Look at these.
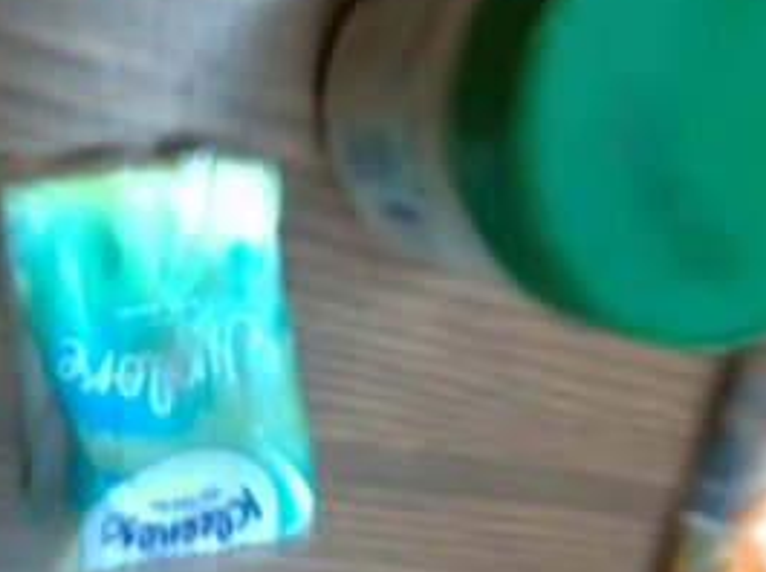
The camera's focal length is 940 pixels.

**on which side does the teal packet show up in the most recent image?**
Left.

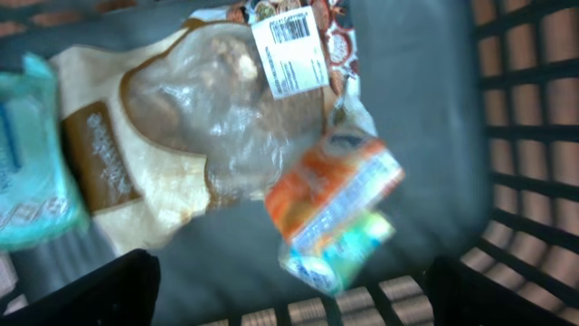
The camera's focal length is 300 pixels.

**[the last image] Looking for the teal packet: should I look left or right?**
Left.

